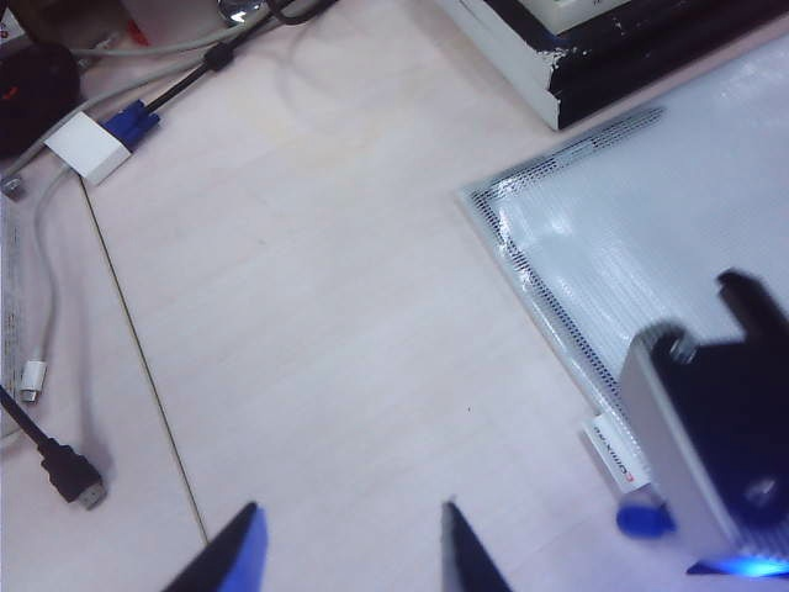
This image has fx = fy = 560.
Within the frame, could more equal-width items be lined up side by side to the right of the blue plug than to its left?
Yes
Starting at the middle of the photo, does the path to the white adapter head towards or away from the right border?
Away from
